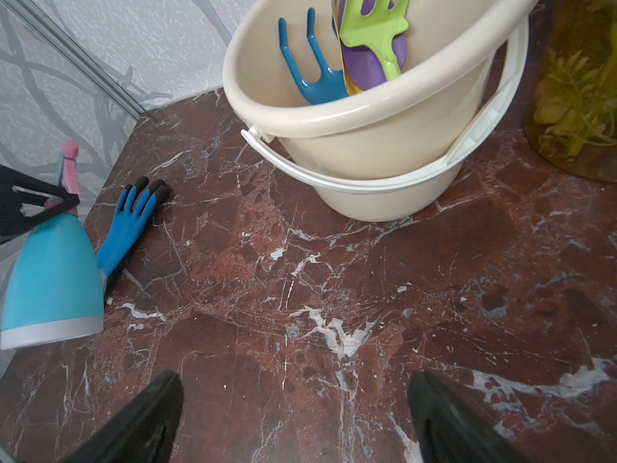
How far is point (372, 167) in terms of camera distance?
196 millimetres

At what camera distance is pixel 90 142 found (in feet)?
2.128

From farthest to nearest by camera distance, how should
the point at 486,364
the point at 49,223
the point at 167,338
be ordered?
the point at 167,338 → the point at 49,223 → the point at 486,364

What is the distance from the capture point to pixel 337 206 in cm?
29.0

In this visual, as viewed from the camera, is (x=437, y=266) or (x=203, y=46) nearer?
(x=437, y=266)

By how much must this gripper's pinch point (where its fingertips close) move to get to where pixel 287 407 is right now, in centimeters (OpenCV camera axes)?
(-1.7, 11.5, 16.8)

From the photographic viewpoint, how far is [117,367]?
36.6cm

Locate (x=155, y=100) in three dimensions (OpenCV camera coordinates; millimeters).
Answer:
(-431, -343, 708)

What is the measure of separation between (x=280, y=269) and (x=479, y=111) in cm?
24.4

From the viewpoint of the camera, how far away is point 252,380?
0.286 metres

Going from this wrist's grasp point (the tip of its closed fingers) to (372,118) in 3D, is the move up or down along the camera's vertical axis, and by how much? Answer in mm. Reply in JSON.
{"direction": "up", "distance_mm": 107}

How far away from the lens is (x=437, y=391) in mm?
81

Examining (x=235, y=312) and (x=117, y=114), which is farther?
(x=117, y=114)

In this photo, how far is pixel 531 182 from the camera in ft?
0.882

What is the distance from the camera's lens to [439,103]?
0.160 meters

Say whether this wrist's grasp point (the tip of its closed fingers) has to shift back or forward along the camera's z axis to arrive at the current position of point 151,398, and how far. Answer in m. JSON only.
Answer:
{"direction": "back", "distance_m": 0.020}

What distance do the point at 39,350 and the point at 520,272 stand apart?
2.420 feet

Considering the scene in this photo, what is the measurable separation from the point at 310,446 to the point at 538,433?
17.8 centimetres

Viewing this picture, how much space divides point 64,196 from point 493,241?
462 mm

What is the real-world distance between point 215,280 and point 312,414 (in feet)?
0.667

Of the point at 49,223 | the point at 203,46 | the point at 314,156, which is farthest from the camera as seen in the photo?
the point at 203,46

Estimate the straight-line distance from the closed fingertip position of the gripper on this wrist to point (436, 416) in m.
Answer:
0.046

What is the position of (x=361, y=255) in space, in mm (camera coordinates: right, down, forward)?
(59, 25, 300)

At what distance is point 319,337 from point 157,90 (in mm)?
736

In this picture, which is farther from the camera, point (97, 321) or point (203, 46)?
point (203, 46)

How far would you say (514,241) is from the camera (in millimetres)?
253

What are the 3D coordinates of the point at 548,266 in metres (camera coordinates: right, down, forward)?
(0.205, 0.028, 0.236)
